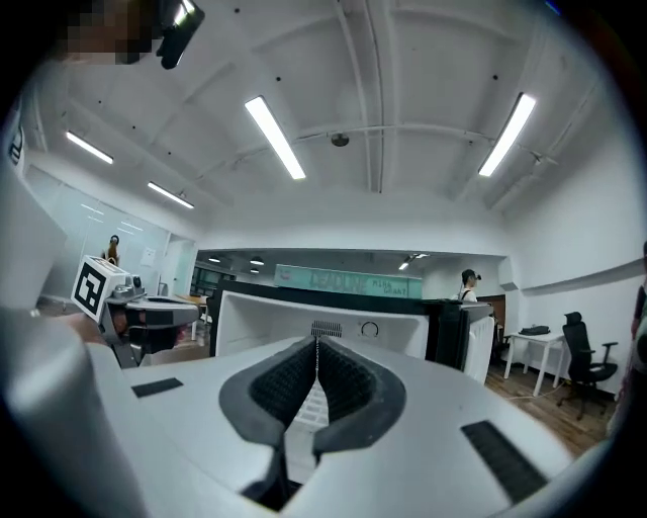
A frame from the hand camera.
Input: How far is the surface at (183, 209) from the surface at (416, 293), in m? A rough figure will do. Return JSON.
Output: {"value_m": 4.86}
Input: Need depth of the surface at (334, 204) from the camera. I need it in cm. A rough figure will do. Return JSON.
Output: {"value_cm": 265}
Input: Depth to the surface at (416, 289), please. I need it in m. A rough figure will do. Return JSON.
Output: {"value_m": 0.22}
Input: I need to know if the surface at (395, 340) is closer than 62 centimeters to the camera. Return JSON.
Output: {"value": true}
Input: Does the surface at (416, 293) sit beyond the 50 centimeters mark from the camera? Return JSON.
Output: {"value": false}
